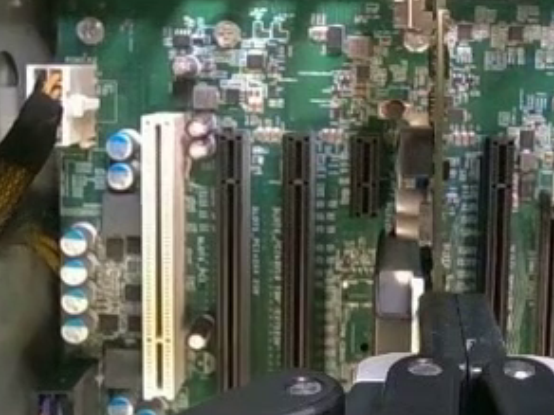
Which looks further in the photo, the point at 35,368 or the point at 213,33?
the point at 35,368

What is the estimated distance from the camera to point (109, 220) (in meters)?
0.242

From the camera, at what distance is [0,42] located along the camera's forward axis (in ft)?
0.726

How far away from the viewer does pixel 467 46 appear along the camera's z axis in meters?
0.222

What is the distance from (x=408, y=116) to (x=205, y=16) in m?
0.070

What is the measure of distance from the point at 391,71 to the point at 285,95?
0.111 ft

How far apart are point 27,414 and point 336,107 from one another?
13.5 cm

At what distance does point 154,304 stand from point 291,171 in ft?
0.185

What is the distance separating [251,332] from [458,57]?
10.8cm

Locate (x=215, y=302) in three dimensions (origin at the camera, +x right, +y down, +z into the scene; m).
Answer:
(-0.019, 0.029, 0.247)

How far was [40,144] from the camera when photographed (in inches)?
7.26

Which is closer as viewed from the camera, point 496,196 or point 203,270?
point 496,196

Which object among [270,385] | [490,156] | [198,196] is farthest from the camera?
[198,196]

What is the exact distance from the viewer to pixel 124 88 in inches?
9.38

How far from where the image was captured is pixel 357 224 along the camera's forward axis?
0.237 m

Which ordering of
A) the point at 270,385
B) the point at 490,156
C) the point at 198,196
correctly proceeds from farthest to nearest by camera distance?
the point at 198,196 > the point at 490,156 > the point at 270,385

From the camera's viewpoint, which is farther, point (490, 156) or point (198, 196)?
point (198, 196)

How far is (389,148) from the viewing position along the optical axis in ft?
0.754

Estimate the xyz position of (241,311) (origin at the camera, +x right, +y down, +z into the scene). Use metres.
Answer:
(-0.010, 0.032, 0.242)

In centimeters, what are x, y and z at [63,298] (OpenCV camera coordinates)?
(-6.4, 2.7, 24.4)

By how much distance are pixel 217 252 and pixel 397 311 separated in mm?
82

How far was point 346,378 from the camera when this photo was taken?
0.246 m

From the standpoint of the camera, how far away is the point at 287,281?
0.237 metres
